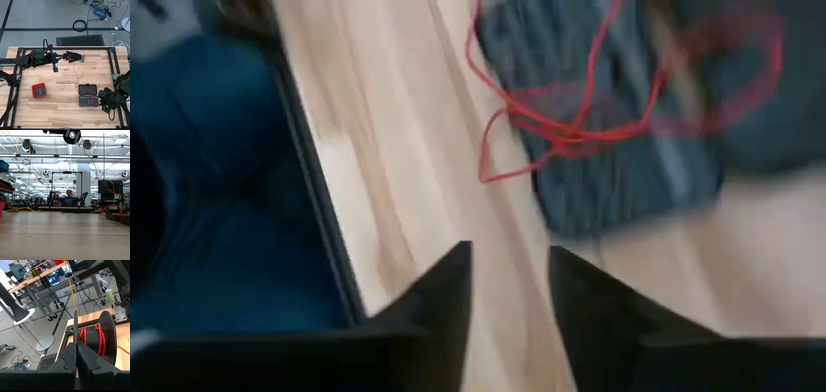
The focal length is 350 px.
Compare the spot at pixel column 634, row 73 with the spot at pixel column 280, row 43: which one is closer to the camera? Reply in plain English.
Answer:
The spot at pixel column 634, row 73 sits closer.
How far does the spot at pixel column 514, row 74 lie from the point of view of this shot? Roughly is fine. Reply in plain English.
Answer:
Close to 210 millimeters.
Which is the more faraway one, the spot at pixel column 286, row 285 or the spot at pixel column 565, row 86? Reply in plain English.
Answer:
My answer is the spot at pixel column 286, row 285.
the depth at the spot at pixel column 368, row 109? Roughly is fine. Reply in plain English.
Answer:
I'd say 271 millimeters.
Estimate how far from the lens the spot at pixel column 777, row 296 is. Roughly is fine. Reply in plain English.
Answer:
I'd estimate 179 millimeters.
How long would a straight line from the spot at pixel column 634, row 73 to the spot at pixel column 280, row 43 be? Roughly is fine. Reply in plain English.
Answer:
My estimate is 288 millimeters.
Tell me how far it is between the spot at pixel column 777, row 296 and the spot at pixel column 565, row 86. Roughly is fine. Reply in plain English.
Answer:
They're about 156 millimeters apart.
